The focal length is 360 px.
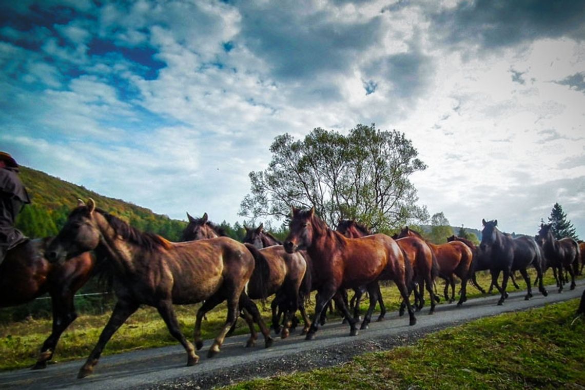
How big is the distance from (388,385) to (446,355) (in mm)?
1746

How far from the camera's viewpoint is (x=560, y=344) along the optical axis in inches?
263

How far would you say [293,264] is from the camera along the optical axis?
354 inches

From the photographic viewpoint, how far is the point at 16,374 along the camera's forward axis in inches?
235

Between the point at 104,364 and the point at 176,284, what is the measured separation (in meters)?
2.14

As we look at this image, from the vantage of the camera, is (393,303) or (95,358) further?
(393,303)

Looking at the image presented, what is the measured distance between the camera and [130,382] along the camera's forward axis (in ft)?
16.0

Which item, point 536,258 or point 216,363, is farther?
point 536,258

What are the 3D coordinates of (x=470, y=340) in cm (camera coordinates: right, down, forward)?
(324, 265, 650)

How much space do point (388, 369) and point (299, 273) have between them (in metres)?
4.32

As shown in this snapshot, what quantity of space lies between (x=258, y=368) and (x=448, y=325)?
5.32 metres

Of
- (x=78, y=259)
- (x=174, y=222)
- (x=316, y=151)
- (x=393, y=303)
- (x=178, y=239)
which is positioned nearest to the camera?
(x=78, y=259)

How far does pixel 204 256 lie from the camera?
6.43 metres

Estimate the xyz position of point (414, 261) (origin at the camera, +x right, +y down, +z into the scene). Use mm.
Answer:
(4177, 2268, 12164)

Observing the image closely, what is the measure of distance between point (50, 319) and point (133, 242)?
35.9 ft

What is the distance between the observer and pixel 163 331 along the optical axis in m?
9.63

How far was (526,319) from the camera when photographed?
808 centimetres

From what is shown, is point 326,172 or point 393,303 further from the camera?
point 326,172

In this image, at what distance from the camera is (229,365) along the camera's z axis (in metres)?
5.40

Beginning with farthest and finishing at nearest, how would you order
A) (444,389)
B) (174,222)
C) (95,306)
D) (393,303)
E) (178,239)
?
(174,222), (95,306), (393,303), (178,239), (444,389)

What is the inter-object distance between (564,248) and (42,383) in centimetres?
2406

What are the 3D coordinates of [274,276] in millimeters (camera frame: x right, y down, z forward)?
(-419, 1926, 8438)

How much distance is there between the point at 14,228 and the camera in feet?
20.9
